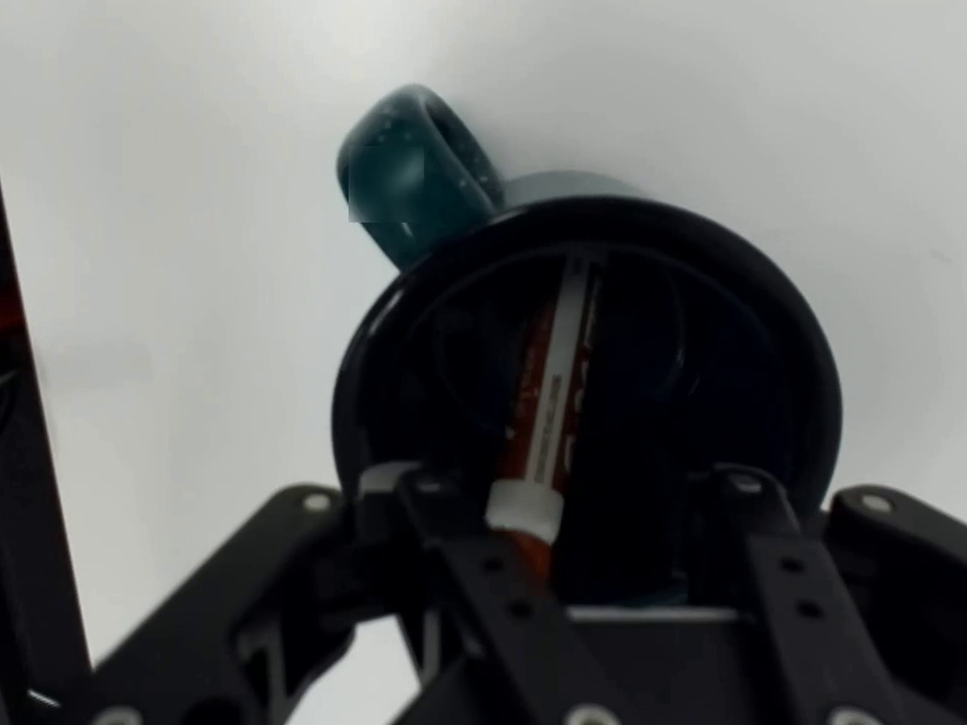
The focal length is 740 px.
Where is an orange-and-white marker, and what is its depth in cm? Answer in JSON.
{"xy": [524, 504], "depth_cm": 15.2}
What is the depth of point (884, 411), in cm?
23.7
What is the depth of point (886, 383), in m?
0.234
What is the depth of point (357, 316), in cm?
24.8
